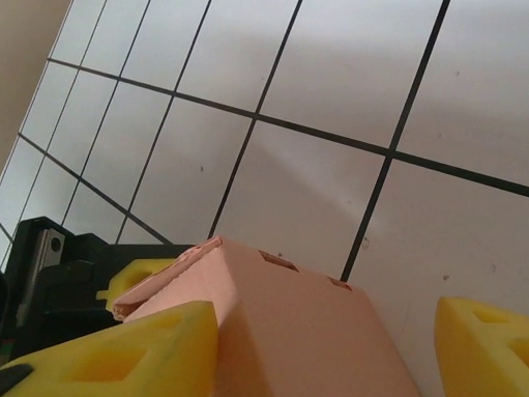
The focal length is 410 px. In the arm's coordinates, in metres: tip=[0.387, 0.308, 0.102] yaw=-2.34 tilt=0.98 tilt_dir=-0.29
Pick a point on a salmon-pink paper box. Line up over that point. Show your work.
Salmon-pink paper box: at (306, 347)
Where the gripper would land: (452, 321)
Gap right in the image ≈ -0.010 m
Gap up in the image ≈ -0.005 m
Image right, in the arm's axes = (cos(yaw), sin(yaw)) = (cos(-2.34), sin(-2.34)) = (-0.696, -0.718)
Image up, in the arm's axes = (-sin(yaw), cos(yaw)) = (0.718, -0.696)
Move = gap right * image right + gap up * image up = -0.010 * (-0.696, -0.718) + (-0.005) * (0.718, -0.696) = (0.003, 0.011) m
Goal = tip + move = (0.387, 0.308) + (0.003, 0.011) = (0.390, 0.319) m
Length of the move = sqrt(0.003^2 + 0.011^2) = 0.011 m
Already lined up (within 0.02 m)? 0.011 < 0.02, so yes
